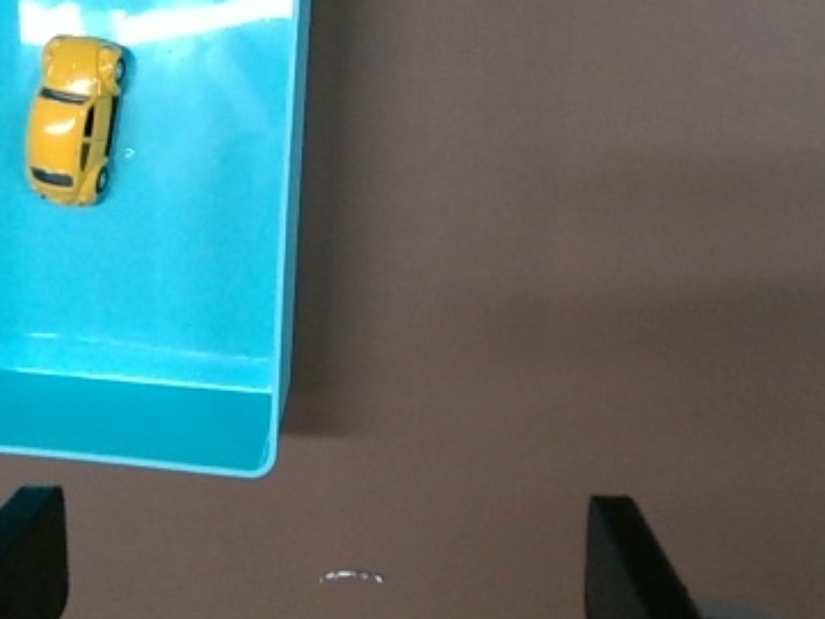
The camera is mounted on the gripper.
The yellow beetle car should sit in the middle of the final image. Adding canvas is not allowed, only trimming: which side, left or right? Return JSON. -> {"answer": "right"}
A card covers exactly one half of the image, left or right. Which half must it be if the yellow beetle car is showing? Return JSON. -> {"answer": "right"}
